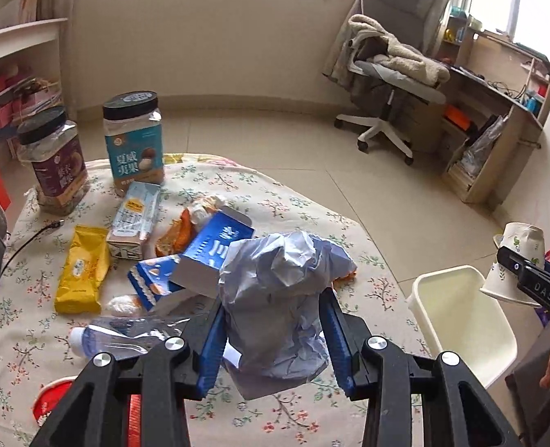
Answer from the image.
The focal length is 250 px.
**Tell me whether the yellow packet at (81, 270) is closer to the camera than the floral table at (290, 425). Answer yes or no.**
no

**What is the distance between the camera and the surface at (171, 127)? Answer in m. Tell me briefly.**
1.200 m.

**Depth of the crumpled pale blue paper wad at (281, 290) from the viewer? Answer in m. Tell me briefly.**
Looks like 0.098 m.

